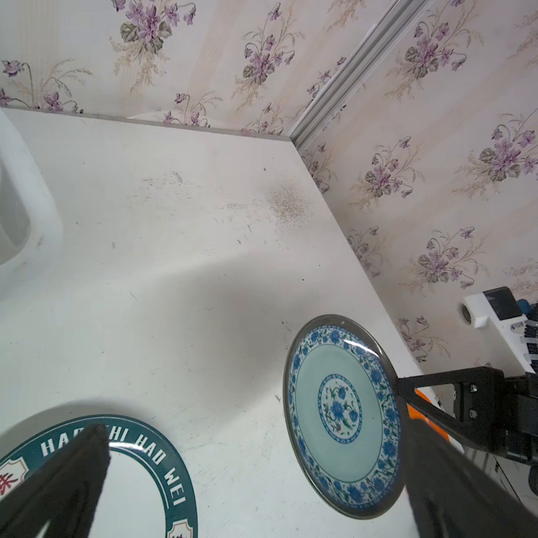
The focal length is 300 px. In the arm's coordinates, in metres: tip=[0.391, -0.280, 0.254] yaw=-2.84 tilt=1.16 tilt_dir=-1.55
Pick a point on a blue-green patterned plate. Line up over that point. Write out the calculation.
Blue-green patterned plate: at (345, 411)
Going straight down, the gripper lands at: (108, 471)
Offset right in the picture: about 0.167 m
Offset up in the picture: about 0.042 m
Picture right, in the arm's axes = (cos(yaw), sin(yaw)) = (cos(-2.84), sin(-2.84)) = (-0.955, -0.297)
Picture up, in the arm's axes = (-sin(yaw), cos(yaw)) = (0.297, -0.955)
Move = offset right * picture right + offset up * picture up = 0.167 * (-0.955, -0.297) + 0.042 * (0.297, -0.955) = (-0.147, -0.090) m
Target = tip + move = (0.391, -0.280) + (-0.147, -0.090) = (0.244, -0.370) m
Length of the move = sqrt((-0.147)^2 + (-0.090)^2) = 0.172 m
Already lined up (within 0.02 m)? 0.172 >= 0.02, so no
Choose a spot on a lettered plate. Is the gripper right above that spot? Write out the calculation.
Lettered plate: at (148, 505)
Going straight down, the gripper lands at: (108, 471)
Offset right in the picture: about 0.038 m
Offset up in the picture: about -0.022 m
Picture right, in the arm's axes = (cos(yaw), sin(yaw)) = (cos(-2.84), sin(-2.84)) = (-0.955, -0.297)
Picture up, in the arm's axes = (-sin(yaw), cos(yaw)) = (0.297, -0.955)
Move = offset right * picture right + offset up * picture up = 0.038 * (-0.955, -0.297) + (-0.022) * (0.297, -0.955) = (-0.043, 0.010) m
Target = tip + move = (0.391, -0.280) + (-0.043, 0.010) = (0.348, -0.270) m
Length of the move = sqrt((-0.043)^2 + 0.010^2) = 0.044 m
Lined up (within 0.02 m)? 0.044 >= 0.02, so no
